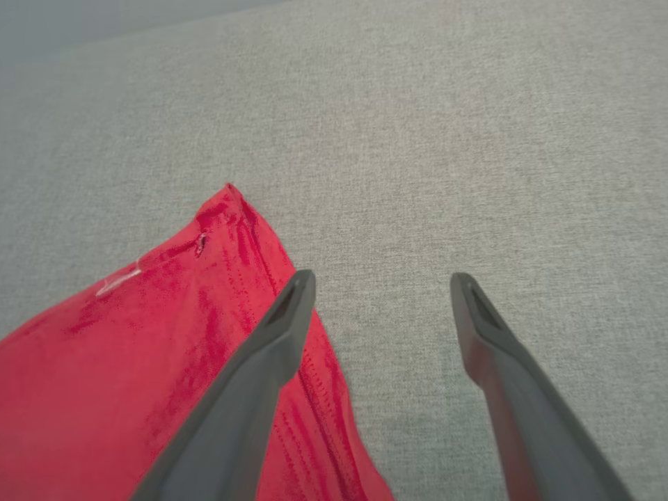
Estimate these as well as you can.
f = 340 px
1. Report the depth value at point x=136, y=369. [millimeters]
173mm
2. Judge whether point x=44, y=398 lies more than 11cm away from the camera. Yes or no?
Yes
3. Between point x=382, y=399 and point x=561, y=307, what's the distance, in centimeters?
9cm
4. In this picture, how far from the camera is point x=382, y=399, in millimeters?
147mm
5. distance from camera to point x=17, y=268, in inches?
9in
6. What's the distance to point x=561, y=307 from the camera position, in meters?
0.14m
